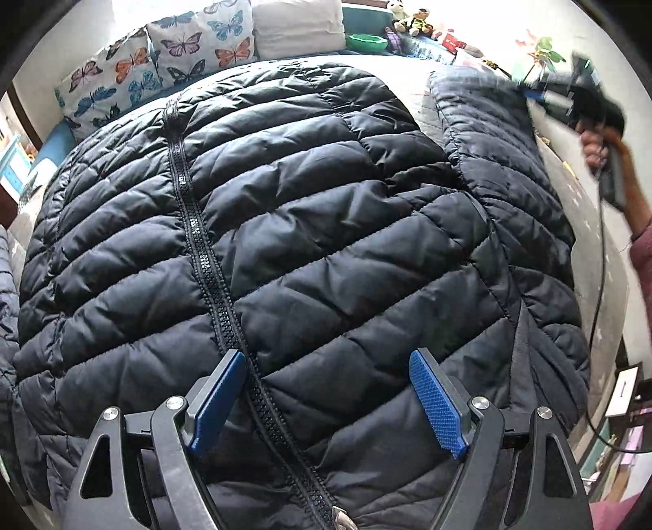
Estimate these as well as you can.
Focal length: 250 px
**Tell me if the point at (283, 168) is farther away than the point at (458, 397). Reply YES or NO.**
YES

**In this image, which is closer: the point at (324, 192) or the point at (470, 317)?**
The point at (470, 317)

**Can you tell how far the dark puffer jacket near (326, 245) is from the camera? (in mm)**
~142 mm

**Is the point at (336, 241) nearer the camera than the point at (256, 354) is? Reply YES or NO.**
NO

**Depth estimate for the point at (378, 186), please. (in mm)**
~156 mm

**Give an estimate of the distance between the dark puffer jacket near (326, 245) and the point at (324, 192). (in mm)**
~39 mm

